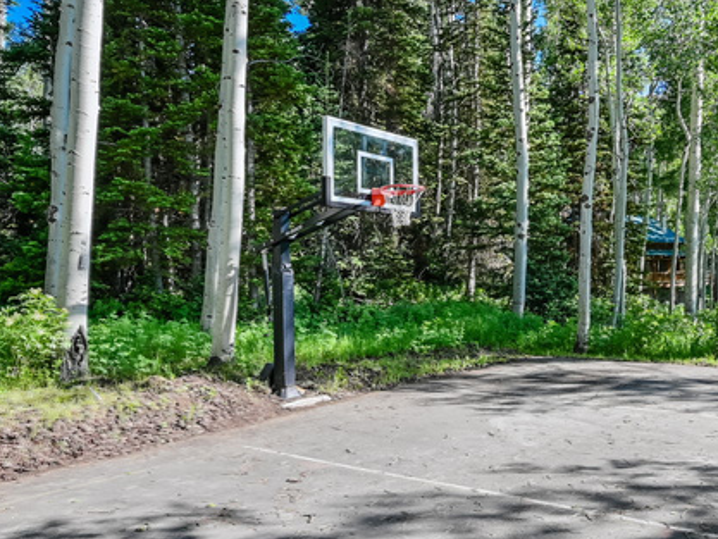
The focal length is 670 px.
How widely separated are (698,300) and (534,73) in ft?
28.8

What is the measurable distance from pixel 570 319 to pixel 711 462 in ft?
41.3

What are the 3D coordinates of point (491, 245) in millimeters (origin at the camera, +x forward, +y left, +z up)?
(20755, -4388, 735)

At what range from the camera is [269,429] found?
716 cm

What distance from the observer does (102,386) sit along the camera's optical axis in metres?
7.78

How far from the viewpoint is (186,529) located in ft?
14.2

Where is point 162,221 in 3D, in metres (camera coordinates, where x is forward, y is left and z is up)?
(17.16, 4.47, 1.12)

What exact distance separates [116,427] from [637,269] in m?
21.0

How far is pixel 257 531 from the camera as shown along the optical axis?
4.24 meters

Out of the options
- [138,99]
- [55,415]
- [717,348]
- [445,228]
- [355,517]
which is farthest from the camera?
[445,228]

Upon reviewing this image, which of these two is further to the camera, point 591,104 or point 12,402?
point 591,104

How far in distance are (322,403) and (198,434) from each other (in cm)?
186

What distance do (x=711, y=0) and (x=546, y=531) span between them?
14405 millimetres

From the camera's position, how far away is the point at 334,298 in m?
16.5

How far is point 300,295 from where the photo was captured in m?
15.1

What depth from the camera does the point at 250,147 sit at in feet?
50.2

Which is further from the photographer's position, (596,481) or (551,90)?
(551,90)

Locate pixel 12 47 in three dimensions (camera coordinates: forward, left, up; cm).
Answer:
(1738, 779, 515)

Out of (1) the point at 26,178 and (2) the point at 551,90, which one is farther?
(2) the point at 551,90

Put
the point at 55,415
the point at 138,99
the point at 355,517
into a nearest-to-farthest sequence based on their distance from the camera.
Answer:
the point at 355,517 < the point at 55,415 < the point at 138,99

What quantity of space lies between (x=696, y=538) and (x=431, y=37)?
21.5 m

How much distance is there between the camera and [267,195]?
616 inches

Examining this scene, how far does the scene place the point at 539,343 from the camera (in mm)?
14060
